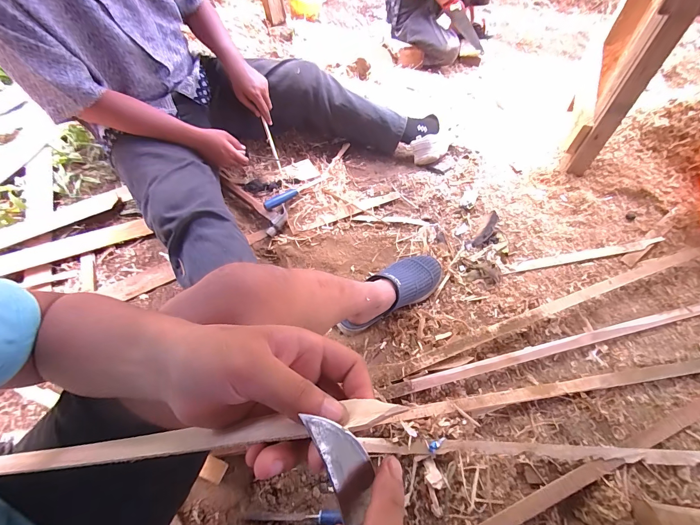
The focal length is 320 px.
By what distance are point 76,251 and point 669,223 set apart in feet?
4.978

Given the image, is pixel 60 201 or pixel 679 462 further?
pixel 60 201

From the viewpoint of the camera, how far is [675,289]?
2.372 ft

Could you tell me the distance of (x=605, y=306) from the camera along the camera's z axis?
2.351 ft

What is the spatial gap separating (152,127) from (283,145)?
0.380m

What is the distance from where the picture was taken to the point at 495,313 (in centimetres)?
71.4

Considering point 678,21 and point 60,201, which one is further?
point 60,201

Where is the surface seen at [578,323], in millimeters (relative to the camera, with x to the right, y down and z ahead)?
(495, 132, 700)

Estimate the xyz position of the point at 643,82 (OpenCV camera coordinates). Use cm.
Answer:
(65.5, -40.2, 72.2)

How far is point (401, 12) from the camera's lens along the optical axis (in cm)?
196.5

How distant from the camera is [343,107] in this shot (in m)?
0.992

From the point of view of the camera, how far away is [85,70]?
0.718 metres

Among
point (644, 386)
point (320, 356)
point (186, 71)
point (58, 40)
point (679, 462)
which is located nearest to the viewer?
point (320, 356)

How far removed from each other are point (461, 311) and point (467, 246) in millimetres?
173

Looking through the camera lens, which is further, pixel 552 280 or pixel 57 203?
pixel 57 203

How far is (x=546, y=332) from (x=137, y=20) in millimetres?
1180

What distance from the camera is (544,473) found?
21.44 inches

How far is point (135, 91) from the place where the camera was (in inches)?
32.38

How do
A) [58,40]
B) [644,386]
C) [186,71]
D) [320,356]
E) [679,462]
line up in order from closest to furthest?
1. [320,356]
2. [679,462]
3. [644,386]
4. [58,40]
5. [186,71]

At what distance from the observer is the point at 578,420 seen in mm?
586

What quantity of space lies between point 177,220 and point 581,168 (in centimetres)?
105.6

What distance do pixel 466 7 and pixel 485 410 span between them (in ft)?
8.419

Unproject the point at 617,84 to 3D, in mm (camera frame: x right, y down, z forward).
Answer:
(628, -419, 760)
